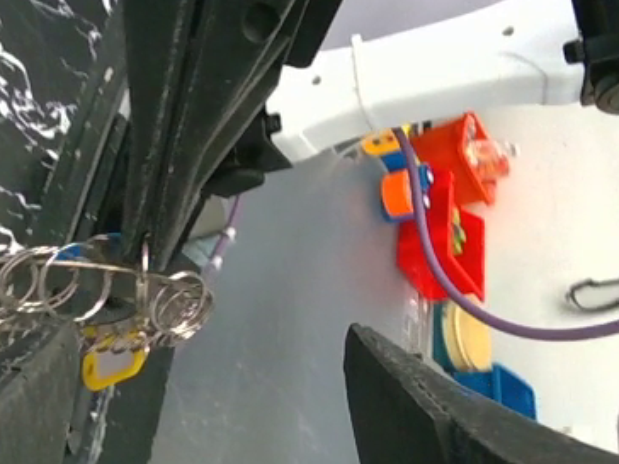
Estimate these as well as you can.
(1) Distance of the spot at pixel column 198, row 114 from the lens in m? Reply in plain English.
Solution: I'd estimate 0.17 m.
(2) From the camera, how far is the spot at pixel column 553, row 308 in m? Reply in plain English.
Solution: About 2.50 m.
(3) how about the spot at pixel column 138, row 381, is it farther than 0.2 m from the camera
Solution: Yes.
